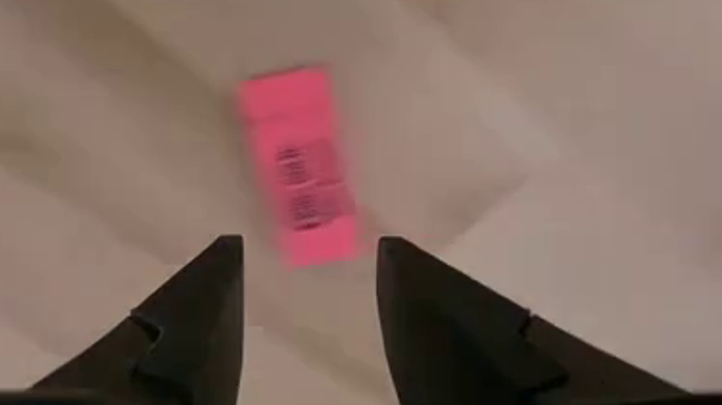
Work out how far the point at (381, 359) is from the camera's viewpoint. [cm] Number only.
18.9
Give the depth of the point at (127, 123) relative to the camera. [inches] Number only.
5.5
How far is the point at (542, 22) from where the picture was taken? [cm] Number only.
14.2
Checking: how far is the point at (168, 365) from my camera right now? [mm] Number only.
61
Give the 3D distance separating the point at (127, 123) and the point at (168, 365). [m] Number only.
0.093
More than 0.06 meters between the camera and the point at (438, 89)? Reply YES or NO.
YES
